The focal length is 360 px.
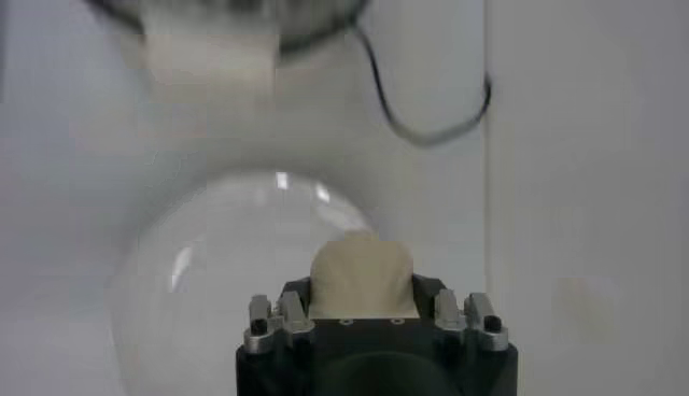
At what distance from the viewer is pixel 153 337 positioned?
0.379 metres

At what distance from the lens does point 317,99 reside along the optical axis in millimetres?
456

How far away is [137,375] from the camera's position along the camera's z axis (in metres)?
0.372

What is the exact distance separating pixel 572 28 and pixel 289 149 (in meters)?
0.530

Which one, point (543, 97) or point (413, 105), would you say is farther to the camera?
point (543, 97)

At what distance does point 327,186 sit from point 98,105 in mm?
270

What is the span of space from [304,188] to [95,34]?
11.24 inches

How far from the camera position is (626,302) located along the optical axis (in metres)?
0.583

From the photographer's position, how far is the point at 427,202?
49.2cm

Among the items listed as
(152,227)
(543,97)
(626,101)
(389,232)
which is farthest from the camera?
(626,101)

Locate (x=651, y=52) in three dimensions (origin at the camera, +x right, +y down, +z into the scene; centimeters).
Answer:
(56.0, -28.1, 64.6)

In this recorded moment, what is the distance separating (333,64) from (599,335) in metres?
0.586

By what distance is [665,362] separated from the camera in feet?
1.963

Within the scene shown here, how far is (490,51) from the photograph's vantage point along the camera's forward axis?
1.766 ft

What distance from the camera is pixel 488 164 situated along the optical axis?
20.68 inches

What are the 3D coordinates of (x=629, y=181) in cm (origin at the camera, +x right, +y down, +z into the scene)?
(48.6, -4.1, 60.5)

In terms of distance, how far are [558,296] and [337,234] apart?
1.207 ft

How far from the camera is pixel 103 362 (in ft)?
1.208

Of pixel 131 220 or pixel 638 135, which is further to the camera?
pixel 638 135

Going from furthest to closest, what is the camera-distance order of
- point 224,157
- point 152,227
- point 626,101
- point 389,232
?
point 626,101 > point 389,232 > point 224,157 > point 152,227

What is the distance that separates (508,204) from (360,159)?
9.49 inches

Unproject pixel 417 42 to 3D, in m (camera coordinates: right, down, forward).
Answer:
(0.100, -0.232, 0.506)
